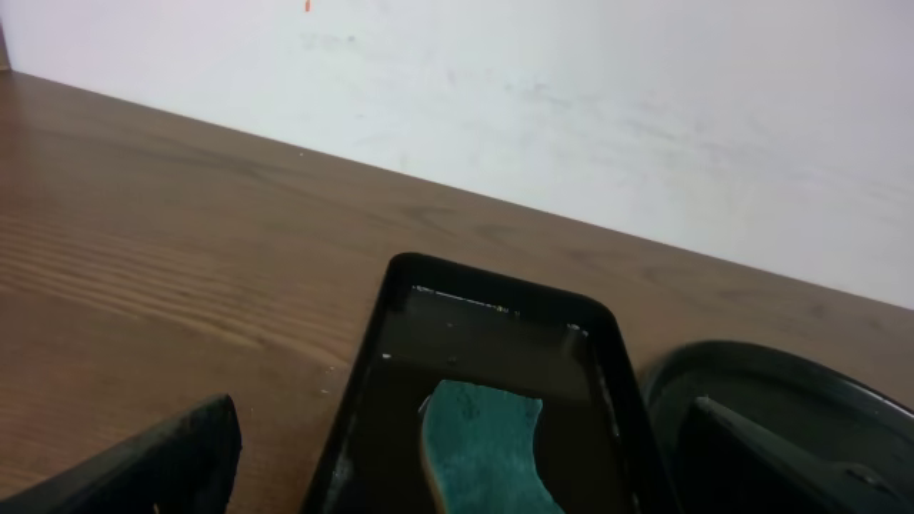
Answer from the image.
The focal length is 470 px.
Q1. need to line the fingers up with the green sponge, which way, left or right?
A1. right

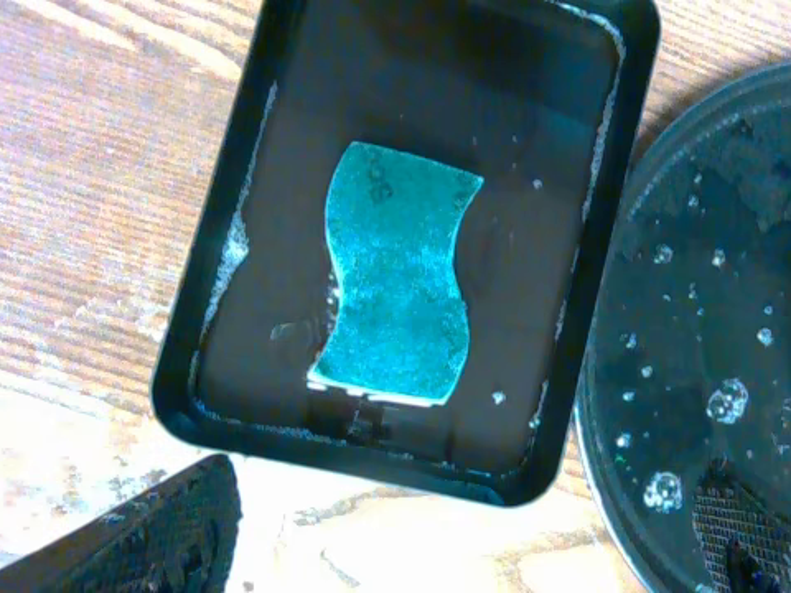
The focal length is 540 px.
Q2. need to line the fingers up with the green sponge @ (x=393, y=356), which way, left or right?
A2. left

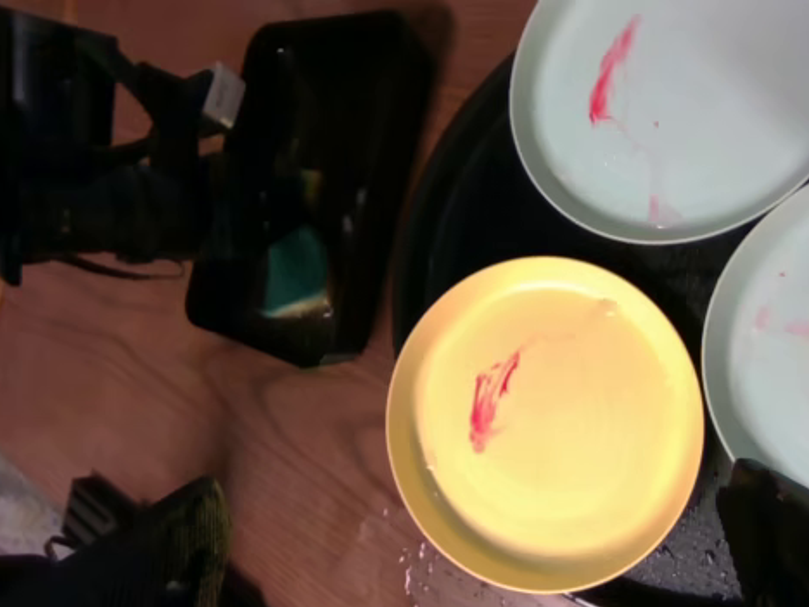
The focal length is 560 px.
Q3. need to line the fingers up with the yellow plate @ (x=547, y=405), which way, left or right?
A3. right

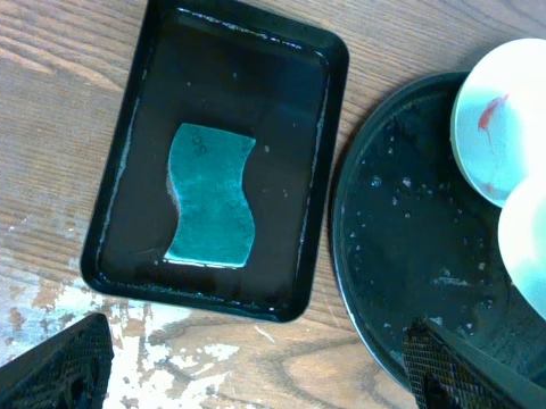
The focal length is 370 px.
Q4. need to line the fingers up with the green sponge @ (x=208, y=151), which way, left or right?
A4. left

